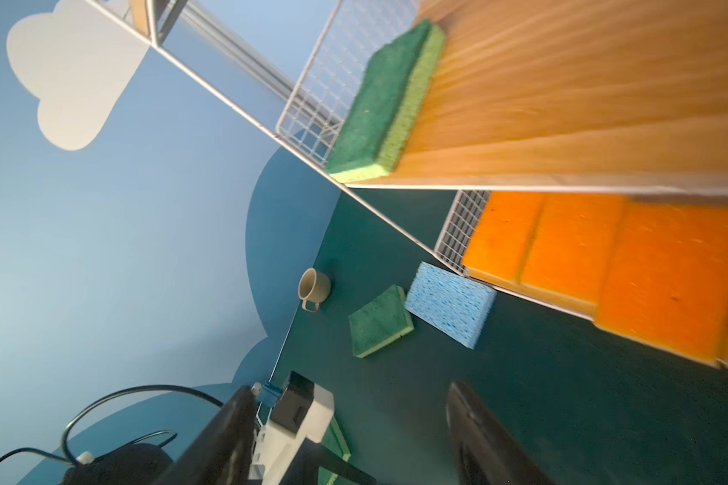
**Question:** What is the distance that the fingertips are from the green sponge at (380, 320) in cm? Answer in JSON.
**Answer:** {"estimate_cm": 38.9}

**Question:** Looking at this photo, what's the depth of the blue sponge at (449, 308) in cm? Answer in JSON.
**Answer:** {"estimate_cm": 39.3}

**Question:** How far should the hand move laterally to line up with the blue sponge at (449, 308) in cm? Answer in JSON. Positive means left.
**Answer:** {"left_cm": -14.4}

